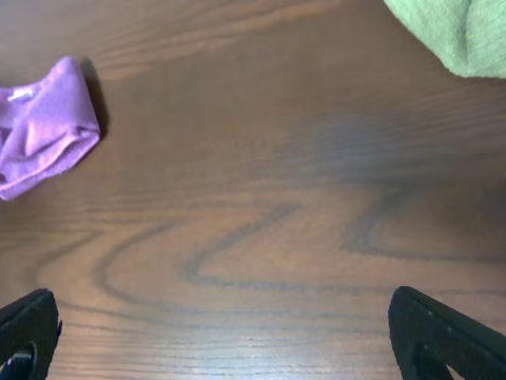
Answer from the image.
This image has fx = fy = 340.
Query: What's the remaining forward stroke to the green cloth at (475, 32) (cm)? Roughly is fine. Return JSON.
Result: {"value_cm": 18}
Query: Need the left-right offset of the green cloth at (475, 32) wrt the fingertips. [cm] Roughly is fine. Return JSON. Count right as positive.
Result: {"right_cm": 17}
